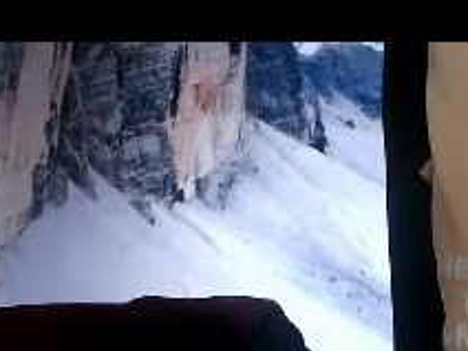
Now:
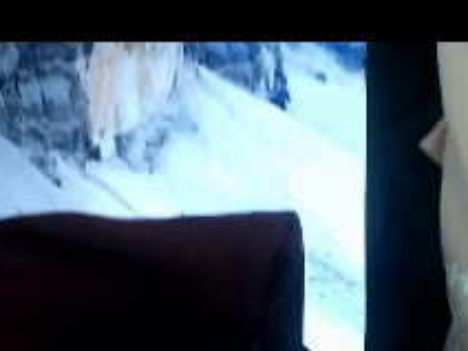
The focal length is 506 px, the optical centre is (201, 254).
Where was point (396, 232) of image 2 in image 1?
[396, 249]
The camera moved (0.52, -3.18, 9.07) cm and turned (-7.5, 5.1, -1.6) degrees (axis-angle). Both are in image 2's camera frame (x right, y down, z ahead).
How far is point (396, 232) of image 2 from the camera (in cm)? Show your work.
In image 1: (396, 249)
Lens distortion: small
Corrected for the turn = (396, 249) rotated by (7.5, -5.1, 1.6) degrees = (348, 188)
Disparity in x = 348 - 396 = -48 px
Pixels from centre = 348 - 201 = 147 px
Depth = (focal length · move right - pixels from centre · move ahead) / disparity = (506 · 0.52 - 147 · 9.07) / (-48) = (263.12 - 1333.29) / (-48) = -1070.17 / (-48) = 22.3 cm
